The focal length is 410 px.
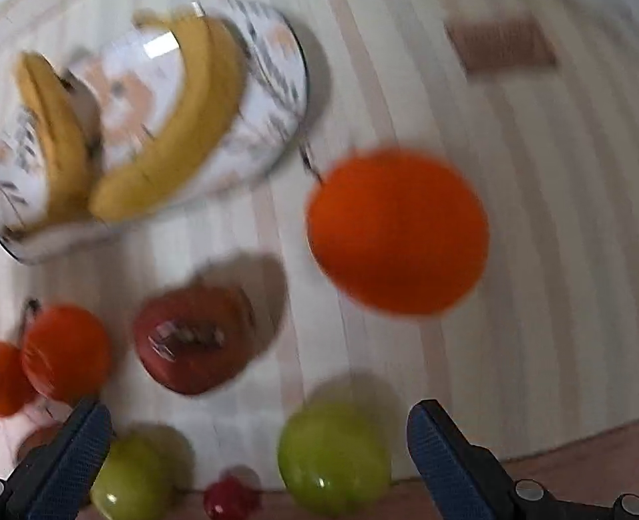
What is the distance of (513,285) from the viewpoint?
0.211m

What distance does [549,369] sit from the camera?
0.200 m

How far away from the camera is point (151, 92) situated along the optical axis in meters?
0.265

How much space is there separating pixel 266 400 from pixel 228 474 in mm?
55

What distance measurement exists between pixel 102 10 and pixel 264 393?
37.1cm

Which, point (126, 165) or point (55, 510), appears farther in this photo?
point (126, 165)

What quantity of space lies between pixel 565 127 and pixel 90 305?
1.114 feet

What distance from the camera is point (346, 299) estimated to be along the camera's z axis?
0.227 meters

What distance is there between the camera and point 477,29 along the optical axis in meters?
0.236

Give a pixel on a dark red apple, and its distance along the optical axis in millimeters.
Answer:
(194, 339), 181 millimeters

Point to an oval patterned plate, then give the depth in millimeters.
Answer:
(261, 125), 239 millimeters

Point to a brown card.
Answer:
[501, 45]

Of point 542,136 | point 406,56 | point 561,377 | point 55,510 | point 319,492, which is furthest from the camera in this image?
point 406,56

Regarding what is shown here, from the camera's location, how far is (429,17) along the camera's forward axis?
0.796ft

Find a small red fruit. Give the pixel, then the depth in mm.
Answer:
[231, 500], 204 mm

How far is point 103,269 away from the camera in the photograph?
0.259 m

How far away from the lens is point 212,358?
0.607ft

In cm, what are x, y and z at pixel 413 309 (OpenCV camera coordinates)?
(4.2, 2.1, 17.7)

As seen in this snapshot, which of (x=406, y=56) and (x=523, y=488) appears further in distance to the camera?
(x=406, y=56)

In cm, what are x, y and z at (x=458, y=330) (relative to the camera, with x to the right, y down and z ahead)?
(7.6, 3.7, 21.3)

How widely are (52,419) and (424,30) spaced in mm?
390
